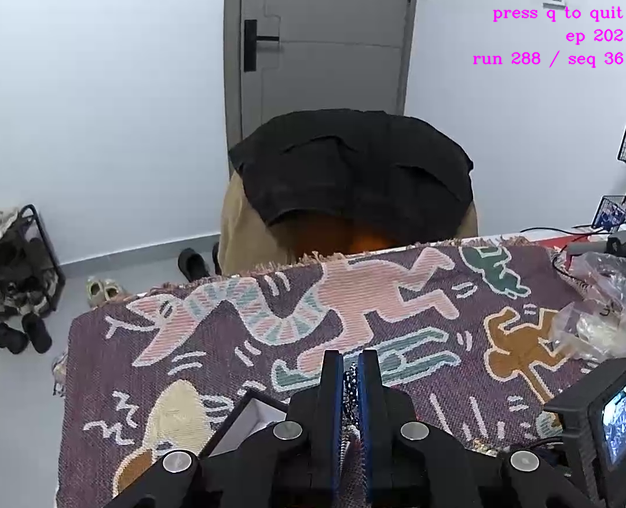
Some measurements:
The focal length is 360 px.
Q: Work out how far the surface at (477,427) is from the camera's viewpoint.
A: 31.2 centimetres
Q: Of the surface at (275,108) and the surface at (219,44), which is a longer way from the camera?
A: the surface at (275,108)
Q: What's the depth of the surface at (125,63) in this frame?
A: 119.4 centimetres
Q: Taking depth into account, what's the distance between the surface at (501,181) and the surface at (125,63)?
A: 157.5 centimetres
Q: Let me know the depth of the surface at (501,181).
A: 115.5 centimetres
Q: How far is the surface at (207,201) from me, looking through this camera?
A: 169.6 centimetres
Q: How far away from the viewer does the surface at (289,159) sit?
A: 62.8 centimetres
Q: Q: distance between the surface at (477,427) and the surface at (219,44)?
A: 155.9 centimetres
